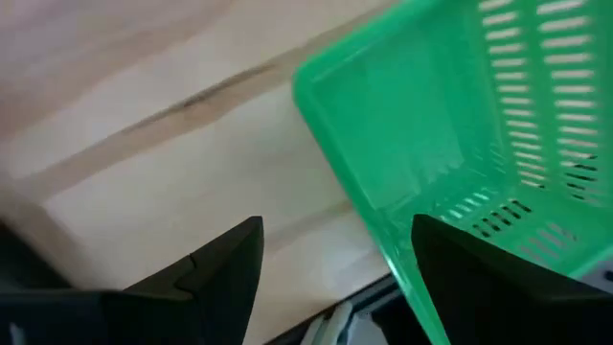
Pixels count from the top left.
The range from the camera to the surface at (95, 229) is 14 cm.
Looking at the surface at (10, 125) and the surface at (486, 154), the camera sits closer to the surface at (10, 125).
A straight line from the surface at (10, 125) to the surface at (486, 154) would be 22 cm long.
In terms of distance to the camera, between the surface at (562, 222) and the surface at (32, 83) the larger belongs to the surface at (562, 222).
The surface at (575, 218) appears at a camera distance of 15 cm.
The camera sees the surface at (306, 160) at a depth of 15 cm.
